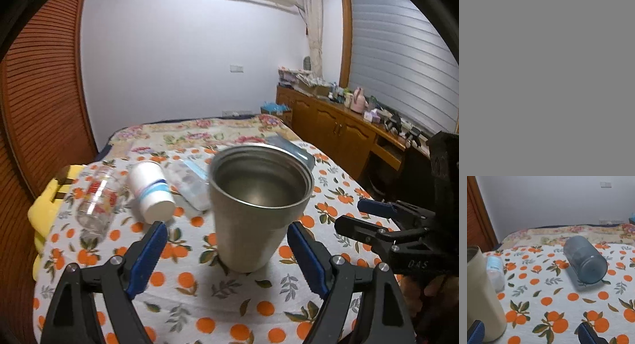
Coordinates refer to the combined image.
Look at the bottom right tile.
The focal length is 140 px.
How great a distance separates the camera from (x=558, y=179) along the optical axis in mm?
1832

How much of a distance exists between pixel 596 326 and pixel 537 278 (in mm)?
167

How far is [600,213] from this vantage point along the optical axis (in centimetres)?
201.8

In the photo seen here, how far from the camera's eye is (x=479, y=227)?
4.039 ft

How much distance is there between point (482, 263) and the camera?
0.474 ft

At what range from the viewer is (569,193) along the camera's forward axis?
6.352 ft

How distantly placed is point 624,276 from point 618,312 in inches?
3.99

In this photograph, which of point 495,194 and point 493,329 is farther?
point 495,194

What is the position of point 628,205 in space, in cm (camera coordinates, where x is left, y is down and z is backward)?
(-123.5, -90.8, -184.9)

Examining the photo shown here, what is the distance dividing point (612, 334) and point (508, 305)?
0.621 feet

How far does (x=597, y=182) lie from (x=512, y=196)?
1333 millimetres

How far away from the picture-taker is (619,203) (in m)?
1.870

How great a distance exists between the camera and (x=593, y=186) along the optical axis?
1812 millimetres

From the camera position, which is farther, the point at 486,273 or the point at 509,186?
the point at 509,186

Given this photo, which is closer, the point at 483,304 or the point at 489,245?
the point at 483,304

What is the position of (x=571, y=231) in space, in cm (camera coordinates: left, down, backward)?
(-19.5, -27.1, -130.5)

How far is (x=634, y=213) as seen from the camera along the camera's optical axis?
1.884 m
